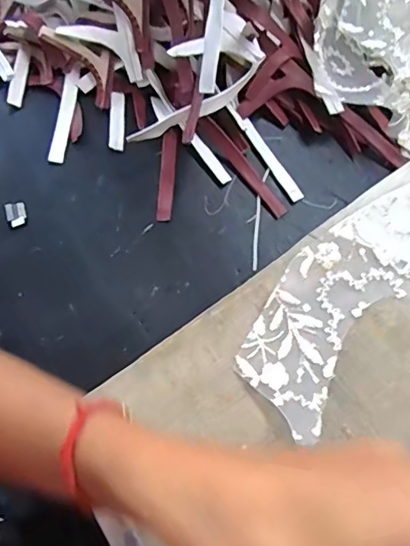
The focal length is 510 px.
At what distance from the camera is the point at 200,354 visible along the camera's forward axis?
1.003ft

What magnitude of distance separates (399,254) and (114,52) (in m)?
0.248

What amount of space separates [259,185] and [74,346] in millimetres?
172

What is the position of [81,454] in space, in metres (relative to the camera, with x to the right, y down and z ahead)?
(-0.044, 0.065, 0.182)

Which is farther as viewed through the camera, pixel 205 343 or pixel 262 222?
pixel 262 222

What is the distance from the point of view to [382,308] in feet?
1.046

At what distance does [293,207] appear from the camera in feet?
1.207

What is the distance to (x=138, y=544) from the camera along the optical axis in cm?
27.5

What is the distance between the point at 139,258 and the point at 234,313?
0.081 meters

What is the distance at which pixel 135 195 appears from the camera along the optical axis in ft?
1.198

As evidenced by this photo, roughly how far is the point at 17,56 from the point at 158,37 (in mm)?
109

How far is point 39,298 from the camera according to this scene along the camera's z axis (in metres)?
0.335

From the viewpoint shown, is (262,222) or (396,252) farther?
(262,222)

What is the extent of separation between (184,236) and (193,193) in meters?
0.034

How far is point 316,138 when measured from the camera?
1.291ft

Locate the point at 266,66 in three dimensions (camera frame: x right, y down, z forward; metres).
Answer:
(0.045, -0.151, 0.371)

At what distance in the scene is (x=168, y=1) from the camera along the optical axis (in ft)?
1.161

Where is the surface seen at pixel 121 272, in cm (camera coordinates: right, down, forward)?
(-5.7, 0.0, 34.4)

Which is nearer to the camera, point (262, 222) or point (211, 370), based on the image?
point (211, 370)

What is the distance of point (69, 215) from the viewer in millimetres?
353

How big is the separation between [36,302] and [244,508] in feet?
0.738

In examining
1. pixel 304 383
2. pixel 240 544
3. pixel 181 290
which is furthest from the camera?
pixel 181 290

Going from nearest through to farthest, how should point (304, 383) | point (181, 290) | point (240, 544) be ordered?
point (240, 544), point (304, 383), point (181, 290)
